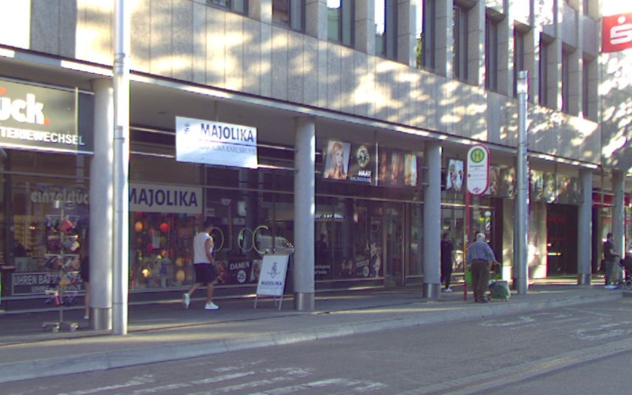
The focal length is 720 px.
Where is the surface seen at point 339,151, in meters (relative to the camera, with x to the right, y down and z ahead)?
(0.45, -0.94, 15.96)

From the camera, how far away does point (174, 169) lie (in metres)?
17.4

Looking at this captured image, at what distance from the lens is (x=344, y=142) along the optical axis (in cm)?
1608

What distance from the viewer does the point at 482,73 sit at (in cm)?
2089

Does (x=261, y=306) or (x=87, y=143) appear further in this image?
(x=261, y=306)

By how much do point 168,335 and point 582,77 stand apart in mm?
19743

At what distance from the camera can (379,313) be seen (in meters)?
13.5

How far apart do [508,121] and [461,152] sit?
1613 mm

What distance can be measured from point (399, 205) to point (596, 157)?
6.61 m

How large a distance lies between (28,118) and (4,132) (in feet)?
1.67

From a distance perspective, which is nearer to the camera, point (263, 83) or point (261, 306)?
point (263, 83)

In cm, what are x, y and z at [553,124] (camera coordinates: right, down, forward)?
(696, -206, 2385)

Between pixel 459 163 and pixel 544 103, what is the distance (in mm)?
4776

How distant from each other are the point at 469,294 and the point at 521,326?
15.3 ft

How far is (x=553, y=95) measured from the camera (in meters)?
24.5

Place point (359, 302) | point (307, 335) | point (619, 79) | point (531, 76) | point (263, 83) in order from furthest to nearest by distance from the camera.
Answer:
1. point (619, 79)
2. point (531, 76)
3. point (359, 302)
4. point (263, 83)
5. point (307, 335)

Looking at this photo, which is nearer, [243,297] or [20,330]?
[20,330]

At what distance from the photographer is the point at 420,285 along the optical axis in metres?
22.3

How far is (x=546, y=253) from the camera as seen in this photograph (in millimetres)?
31626

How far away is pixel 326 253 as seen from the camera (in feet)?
79.0

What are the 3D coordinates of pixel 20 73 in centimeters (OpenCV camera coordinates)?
(-453, -188, 1067)

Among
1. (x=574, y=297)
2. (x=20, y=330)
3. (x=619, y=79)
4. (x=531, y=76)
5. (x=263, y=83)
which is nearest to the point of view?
(x=20, y=330)

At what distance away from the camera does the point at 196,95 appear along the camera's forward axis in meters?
13.0
